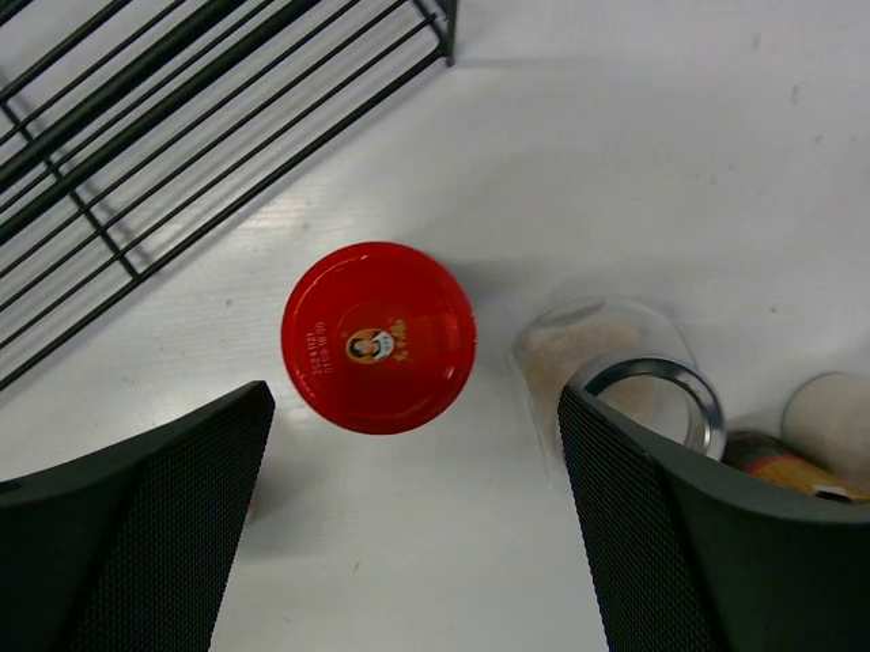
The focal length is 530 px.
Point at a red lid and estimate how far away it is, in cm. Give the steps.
Pixel: (378, 336)
Edges: (310, 269), (446, 406)
Size in pixels = √((446 − 310)² + (406 − 269)²) = 193 px
Real size ≈ 6.4 cm
Depth = focal length × real size ÷ size in pixels = 530 × 6.4 ÷ 193 = 17.6 cm
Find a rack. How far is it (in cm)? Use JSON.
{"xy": [167, 112], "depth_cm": 28.7}
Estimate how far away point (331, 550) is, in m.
0.33
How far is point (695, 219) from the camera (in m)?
0.30
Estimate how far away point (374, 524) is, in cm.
32.4
